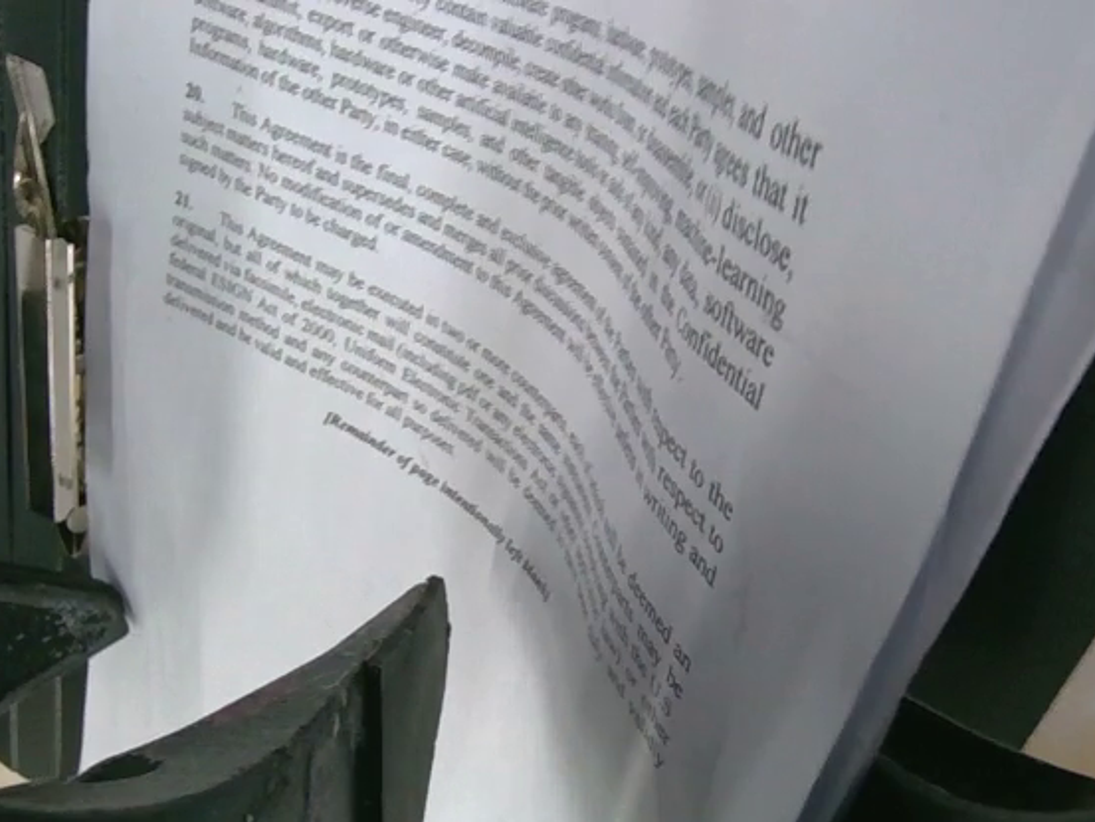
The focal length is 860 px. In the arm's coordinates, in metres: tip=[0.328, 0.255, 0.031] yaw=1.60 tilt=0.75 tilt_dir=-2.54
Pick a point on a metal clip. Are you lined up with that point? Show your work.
Metal clip: at (48, 236)
Going straight down, the gripper lands at: (602, 585)
Gap right in the picture ~ -0.144 m
Gap up in the picture ~ 0.061 m
Picture right, in the arm's axes = (cos(yaw), sin(yaw)) = (cos(1.60), sin(1.60)) = (-0.029, 1.000)
Picture up, in the arm's axes = (-sin(yaw), cos(yaw)) = (-1.000, -0.029)
Move = gap right * picture right + gap up * picture up = -0.144 * (-0.029, 1.000) + 0.061 * (-1.000, -0.029) = (-0.057, -0.146) m
New position = tip + move = (0.328, 0.255) + (-0.057, -0.146) = (0.271, 0.109) m
Length of the move = sqrt((-0.057)**2 + (-0.146)**2) = 0.157 m
Lined up (within 0.02 m)? 0.157 >= 0.02, so no
